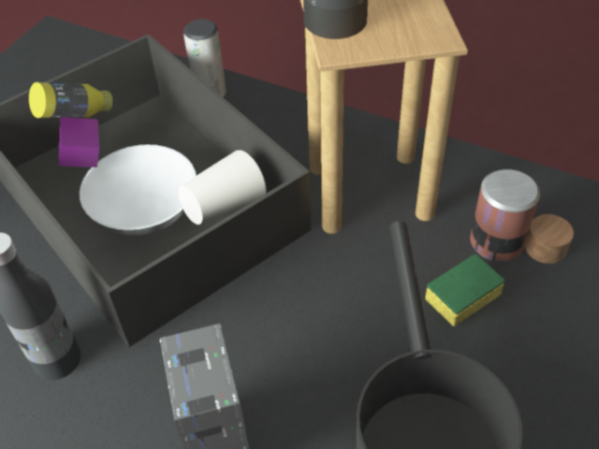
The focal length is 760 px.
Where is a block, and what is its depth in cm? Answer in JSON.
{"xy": [79, 142], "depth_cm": 107.5}
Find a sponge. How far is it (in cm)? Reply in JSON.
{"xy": [464, 289], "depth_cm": 97.3}
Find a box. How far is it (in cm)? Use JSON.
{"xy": [203, 390], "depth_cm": 74.1}
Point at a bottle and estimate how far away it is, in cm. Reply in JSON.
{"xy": [67, 100], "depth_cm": 107.9}
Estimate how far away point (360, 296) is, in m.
1.01
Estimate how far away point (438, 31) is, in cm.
89.1
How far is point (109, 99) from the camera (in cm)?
113.6
